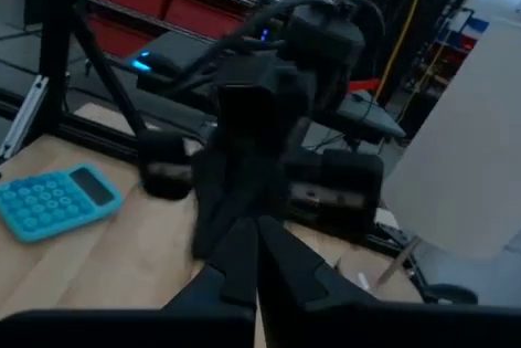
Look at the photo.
the blue calculator at (45, 204) observed depth: 478 mm
the blue calculator at (45, 204) max extent: 157 mm
